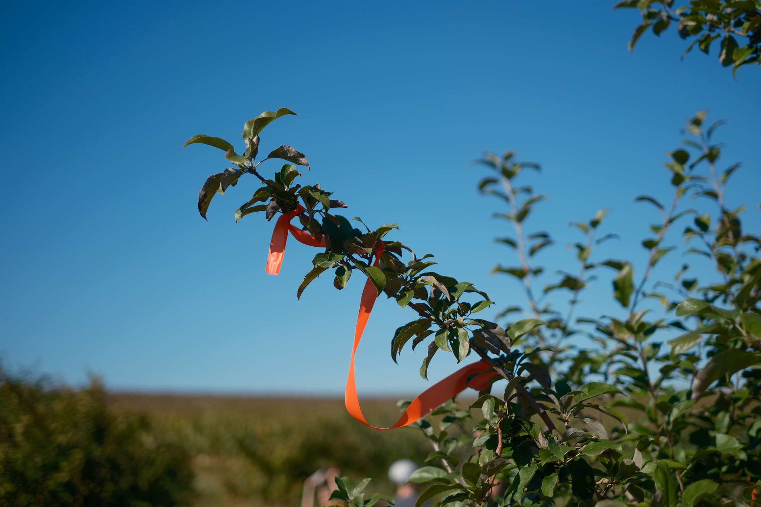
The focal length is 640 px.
the orange ribbon at 365,312 depth: 784 mm.
the green leaf at 262,122 depth: 745 mm.
the leaf with brown spot at 209,193 depth: 734 mm.
the point at 521,433 depth: 765 mm.
the point at 395,276 depth: 784 mm.
the point at 411,283 depth: 785 mm.
